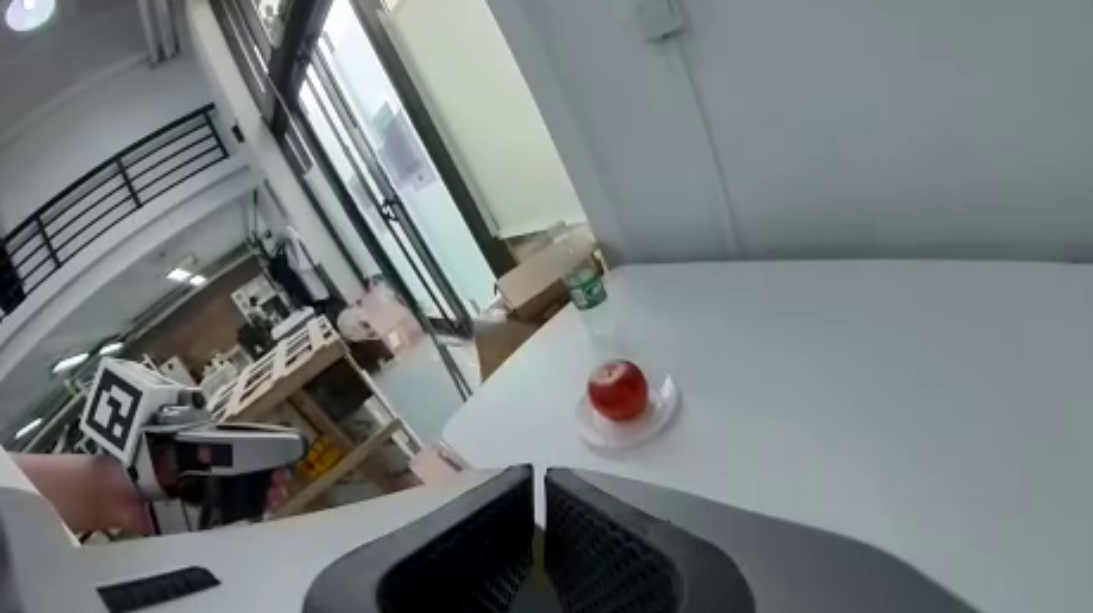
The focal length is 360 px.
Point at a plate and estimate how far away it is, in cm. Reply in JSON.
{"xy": [597, 433], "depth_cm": 42.9}
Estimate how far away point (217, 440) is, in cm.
20.9
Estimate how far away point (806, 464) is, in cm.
27.0
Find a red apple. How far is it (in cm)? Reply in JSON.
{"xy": [618, 386], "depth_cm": 42.8}
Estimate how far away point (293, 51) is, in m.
1.760
